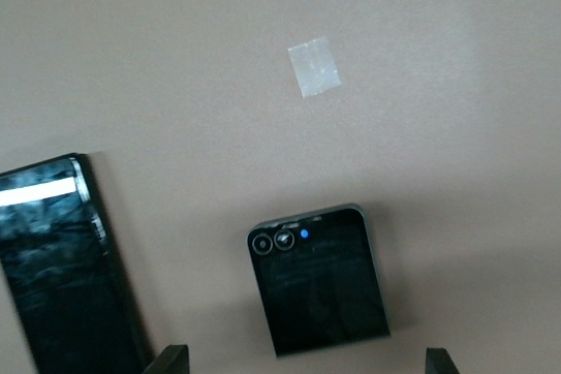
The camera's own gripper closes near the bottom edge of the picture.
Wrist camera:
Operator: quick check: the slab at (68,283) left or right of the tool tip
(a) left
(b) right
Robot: a
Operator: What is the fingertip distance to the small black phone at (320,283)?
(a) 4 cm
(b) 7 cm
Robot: b
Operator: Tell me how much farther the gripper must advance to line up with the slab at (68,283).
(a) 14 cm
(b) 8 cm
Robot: b
